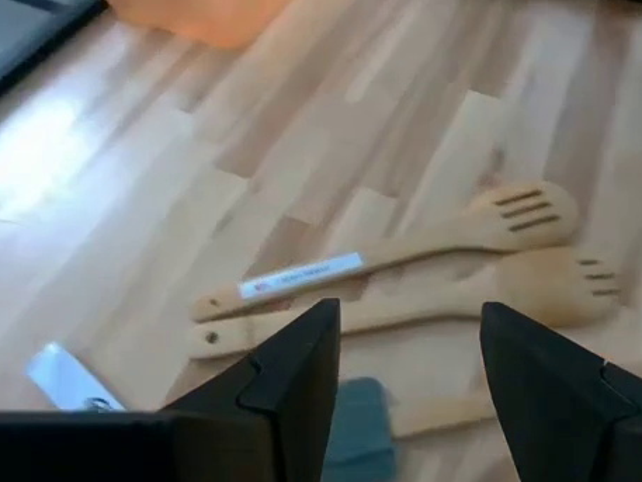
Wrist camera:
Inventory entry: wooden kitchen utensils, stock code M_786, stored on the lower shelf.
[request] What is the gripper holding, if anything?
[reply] Nothing, its jaws are open
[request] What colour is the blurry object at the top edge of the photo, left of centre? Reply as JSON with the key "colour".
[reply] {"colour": "orange"}
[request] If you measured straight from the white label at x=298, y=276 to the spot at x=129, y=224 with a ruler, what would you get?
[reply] Somewhere around 150 mm.
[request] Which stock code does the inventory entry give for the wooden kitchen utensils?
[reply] M_786
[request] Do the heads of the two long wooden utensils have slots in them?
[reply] Yes, they do
